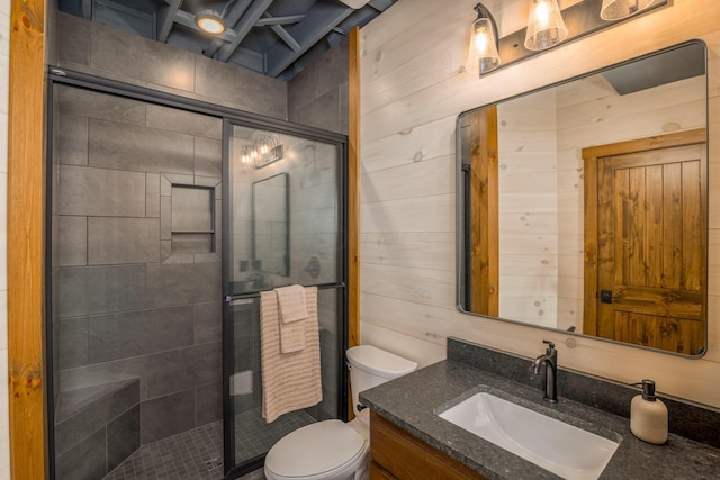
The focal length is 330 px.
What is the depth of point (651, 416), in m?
0.875
